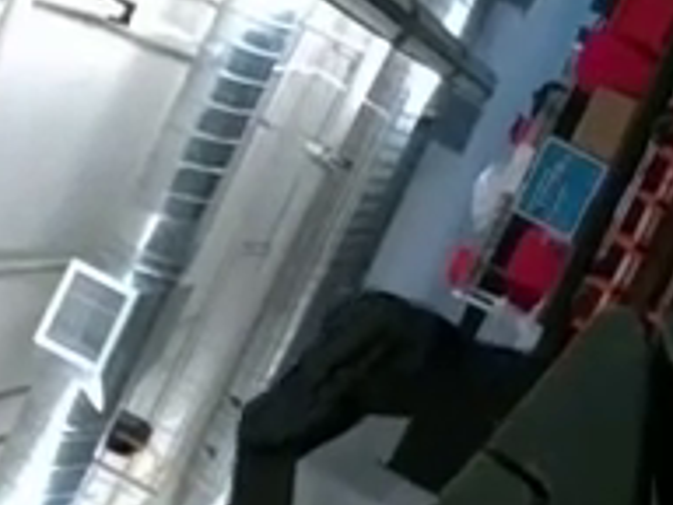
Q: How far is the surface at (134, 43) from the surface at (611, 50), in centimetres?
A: The distance is about 199.6 cm.
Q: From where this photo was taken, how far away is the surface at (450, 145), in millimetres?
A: 4155 mm.
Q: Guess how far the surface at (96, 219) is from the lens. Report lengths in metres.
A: I'd estimate 4.367 m.
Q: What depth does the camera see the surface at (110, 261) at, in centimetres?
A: Maybe 445.7 cm.
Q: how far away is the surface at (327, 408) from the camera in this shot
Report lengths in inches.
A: Roughly 29.0 in from the viewpoint.
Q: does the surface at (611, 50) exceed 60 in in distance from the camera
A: Yes
